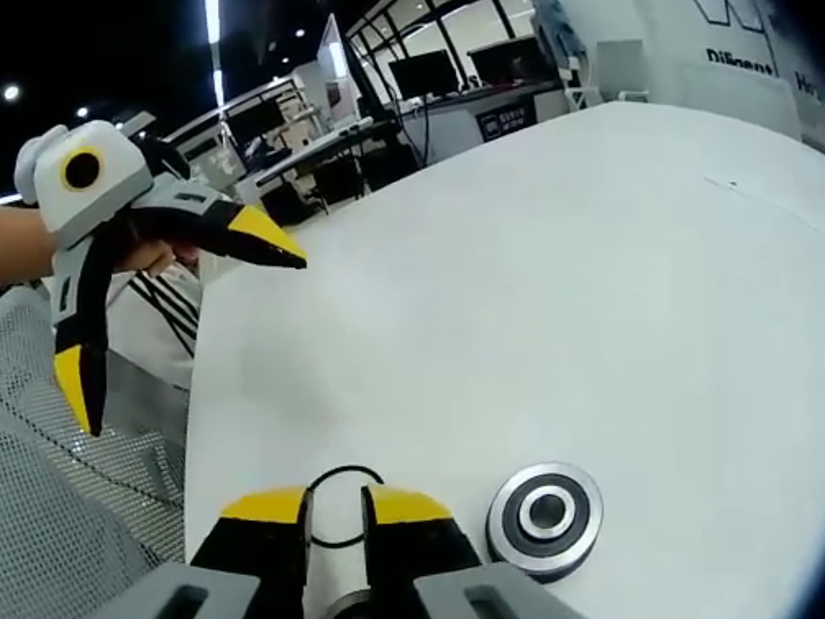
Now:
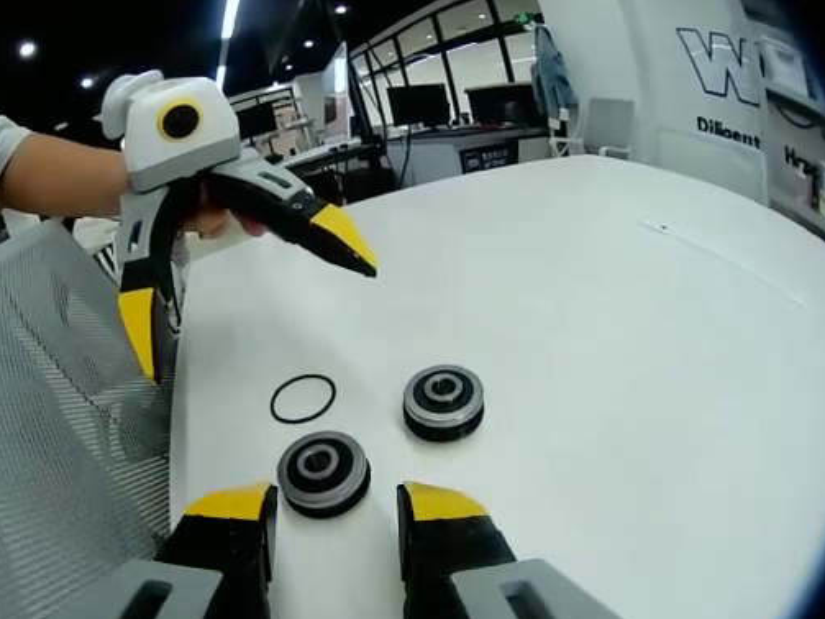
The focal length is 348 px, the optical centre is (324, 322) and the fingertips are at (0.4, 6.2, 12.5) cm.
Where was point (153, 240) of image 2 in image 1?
[81, 294]
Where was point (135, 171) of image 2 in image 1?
[55, 230]
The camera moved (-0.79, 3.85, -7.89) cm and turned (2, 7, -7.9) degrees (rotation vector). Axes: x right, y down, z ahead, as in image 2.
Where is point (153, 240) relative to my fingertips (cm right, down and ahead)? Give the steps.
In image 1: (81, 294)
Lens distortion: too large to triangulate
Depth by eye ≈ 18.2 cm
Right of the camera ≈ -10.0 cm
Down from the camera ≈ -4.8 cm
Offset = (right, down, depth) - fingertips = (-10.0, -4.8, 18.2) - (0.4, 6.2, 12.5) = (-10.4, -11.0, 5.7) cm
Between the fingers? no
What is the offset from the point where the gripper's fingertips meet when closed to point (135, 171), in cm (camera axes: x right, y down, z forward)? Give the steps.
In image 1: (55, 230)
Lens distortion: too large to triangulate
Depth by eye ≈ 17.8 cm
Right of the camera ≈ -11.8 cm
Down from the camera ≈ -9.4 cm
Offset = (right, down, depth) - fingertips = (-11.8, -9.4, 17.8) - (0.4, 6.2, 12.5) = (-12.2, -15.6, 5.3) cm
Between the fingers? no
